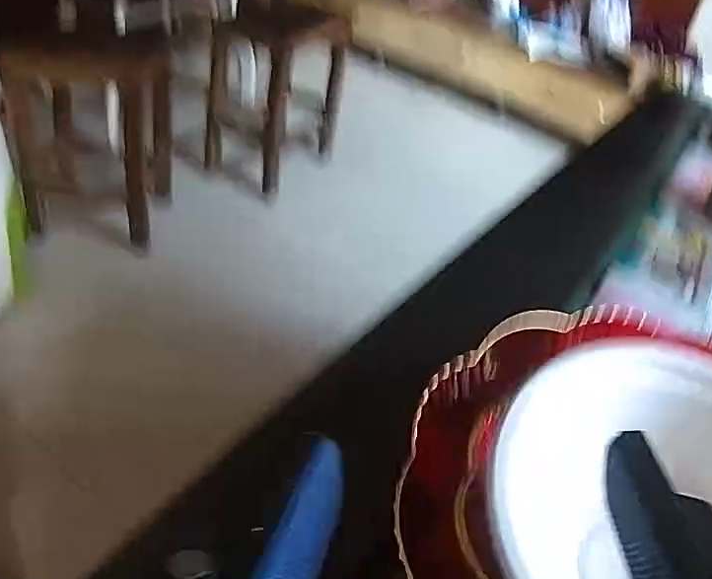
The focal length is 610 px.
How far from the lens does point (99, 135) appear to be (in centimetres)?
170.3

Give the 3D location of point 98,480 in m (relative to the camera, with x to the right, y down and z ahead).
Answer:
(-0.472, 0.333, 0.980)

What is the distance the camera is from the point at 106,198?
60.49 inches

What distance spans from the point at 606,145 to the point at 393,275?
3.331ft

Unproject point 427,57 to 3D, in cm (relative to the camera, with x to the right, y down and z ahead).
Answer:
(27.1, -95.7, 237.1)

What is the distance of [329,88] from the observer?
1754 mm

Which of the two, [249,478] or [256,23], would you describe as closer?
[249,478]

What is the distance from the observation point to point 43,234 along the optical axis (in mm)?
1435

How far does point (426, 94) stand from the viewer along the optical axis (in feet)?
7.708

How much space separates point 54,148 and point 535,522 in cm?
163.3

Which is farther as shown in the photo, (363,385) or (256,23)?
(256,23)

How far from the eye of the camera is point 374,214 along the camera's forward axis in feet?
5.503

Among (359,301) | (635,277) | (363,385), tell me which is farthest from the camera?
(359,301)

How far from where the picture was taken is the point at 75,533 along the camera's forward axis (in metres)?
0.895

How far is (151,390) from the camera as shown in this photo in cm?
114.7

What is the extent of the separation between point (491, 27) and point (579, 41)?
36.1 centimetres

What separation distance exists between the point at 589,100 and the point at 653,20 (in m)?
0.532

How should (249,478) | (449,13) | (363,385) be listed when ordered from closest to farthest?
1. (249,478)
2. (363,385)
3. (449,13)

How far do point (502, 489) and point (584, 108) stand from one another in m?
2.230

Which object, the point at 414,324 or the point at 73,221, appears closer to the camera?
the point at 414,324

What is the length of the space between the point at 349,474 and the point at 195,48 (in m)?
2.531

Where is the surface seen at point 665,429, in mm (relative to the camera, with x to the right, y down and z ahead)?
(117, 55, 207)

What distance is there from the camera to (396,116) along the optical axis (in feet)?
7.040
